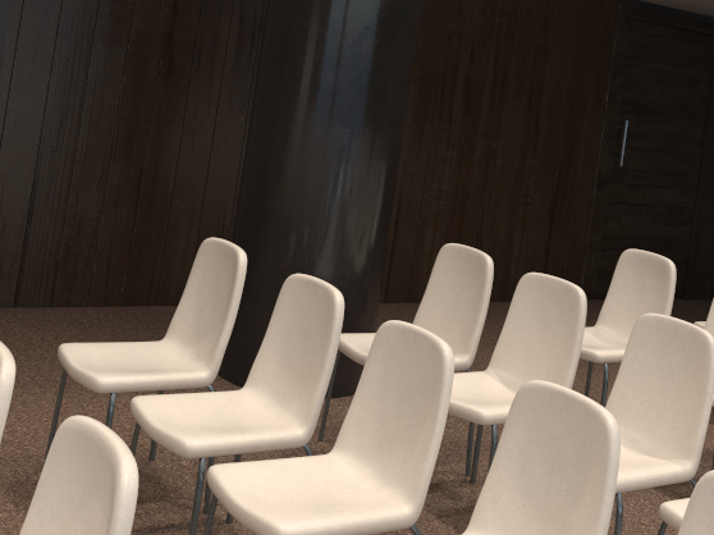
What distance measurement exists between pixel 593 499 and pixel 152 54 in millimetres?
4588

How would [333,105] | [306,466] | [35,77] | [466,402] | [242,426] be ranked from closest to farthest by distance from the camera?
[306,466], [242,426], [466,402], [333,105], [35,77]

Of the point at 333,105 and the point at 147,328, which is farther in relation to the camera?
the point at 147,328

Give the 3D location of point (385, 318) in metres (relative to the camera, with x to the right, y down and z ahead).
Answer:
(0.19, 0.32, 7.60)

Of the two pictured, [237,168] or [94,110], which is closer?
[94,110]

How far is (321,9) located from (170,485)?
2.26m

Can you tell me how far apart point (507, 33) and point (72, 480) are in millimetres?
6417

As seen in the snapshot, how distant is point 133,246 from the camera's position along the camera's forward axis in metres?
6.88

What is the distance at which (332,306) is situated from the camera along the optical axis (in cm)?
374

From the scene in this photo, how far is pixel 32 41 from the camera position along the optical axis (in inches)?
245

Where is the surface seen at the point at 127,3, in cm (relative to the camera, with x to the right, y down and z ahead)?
(-135, -153, 647)

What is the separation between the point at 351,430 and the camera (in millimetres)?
3520

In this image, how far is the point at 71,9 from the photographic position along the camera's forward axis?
630cm

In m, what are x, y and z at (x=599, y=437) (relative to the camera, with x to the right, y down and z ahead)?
(0.58, 0.40, 2.81)

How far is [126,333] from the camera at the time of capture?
6374 millimetres

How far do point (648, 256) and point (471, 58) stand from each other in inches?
109

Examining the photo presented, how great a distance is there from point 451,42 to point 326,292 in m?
4.46

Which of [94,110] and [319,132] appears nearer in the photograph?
[319,132]

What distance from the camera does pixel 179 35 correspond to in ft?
22.0

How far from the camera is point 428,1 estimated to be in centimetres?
767

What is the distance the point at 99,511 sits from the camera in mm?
2203

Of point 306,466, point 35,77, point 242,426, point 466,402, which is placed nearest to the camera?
point 306,466

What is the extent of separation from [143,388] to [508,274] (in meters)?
5.00
